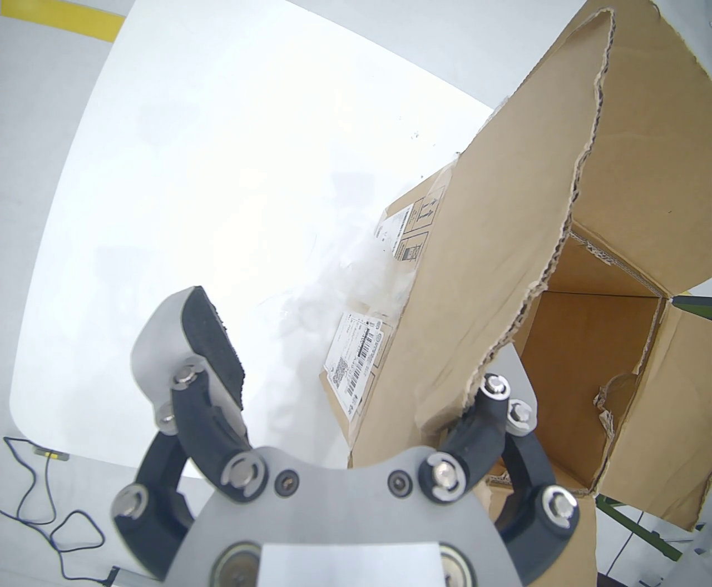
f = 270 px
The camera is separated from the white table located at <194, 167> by 29 cm.
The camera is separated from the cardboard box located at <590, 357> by 32 cm.
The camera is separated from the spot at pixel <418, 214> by 23 cm.
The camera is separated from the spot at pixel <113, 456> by 29 cm.
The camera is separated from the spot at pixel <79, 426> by 28 cm.
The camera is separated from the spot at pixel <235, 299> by 31 cm.
